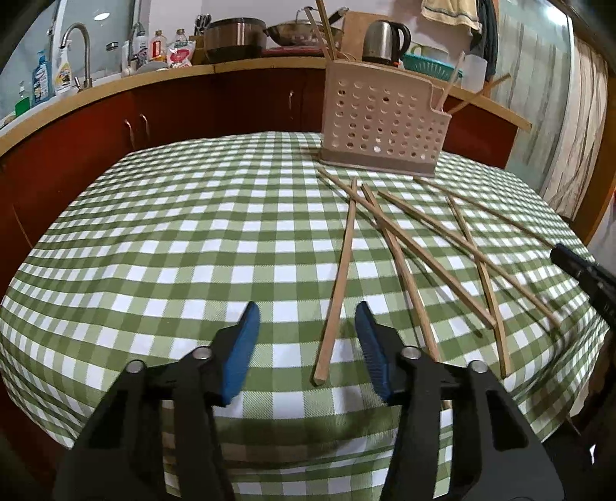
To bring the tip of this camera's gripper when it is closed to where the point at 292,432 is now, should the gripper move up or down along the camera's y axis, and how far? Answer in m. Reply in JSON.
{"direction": "down", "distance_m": 0.050}

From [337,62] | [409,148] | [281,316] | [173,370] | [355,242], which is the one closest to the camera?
[173,370]

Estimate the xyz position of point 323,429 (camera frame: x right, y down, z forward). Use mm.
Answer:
(7, 85, 87)

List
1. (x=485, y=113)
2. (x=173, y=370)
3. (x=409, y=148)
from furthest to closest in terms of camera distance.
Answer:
1. (x=485, y=113)
2. (x=409, y=148)
3. (x=173, y=370)

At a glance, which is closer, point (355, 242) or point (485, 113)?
point (355, 242)

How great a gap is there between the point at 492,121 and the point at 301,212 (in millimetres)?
756

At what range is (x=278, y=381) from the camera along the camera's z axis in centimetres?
10.6

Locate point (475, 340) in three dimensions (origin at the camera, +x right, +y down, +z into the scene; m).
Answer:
(0.114, 0.063, 0.123)

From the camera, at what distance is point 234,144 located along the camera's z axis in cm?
38.1

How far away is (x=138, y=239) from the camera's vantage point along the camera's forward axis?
17.4cm

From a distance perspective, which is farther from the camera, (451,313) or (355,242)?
(355,242)

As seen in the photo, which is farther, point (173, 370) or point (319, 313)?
point (319, 313)

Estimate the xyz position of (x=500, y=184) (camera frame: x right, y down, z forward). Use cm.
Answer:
(42.2, -14.2, 38.1)

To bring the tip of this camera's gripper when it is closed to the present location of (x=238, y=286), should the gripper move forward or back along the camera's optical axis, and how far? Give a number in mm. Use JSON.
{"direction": "forward", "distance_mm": 20}

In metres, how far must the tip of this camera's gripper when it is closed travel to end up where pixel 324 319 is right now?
0.014

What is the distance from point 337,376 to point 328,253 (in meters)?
0.094

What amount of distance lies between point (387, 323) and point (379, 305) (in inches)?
0.56

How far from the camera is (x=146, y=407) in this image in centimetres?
4.9

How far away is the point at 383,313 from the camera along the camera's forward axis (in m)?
0.143

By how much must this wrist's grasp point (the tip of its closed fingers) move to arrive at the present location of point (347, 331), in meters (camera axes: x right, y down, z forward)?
(0.023, 0.014, 0.002)

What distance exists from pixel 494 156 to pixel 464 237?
26.04 inches

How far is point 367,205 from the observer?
22.2 cm

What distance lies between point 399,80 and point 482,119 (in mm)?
561

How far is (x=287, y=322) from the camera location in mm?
135

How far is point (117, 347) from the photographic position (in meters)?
0.101

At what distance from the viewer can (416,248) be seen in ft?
0.575

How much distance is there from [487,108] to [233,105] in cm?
87.8
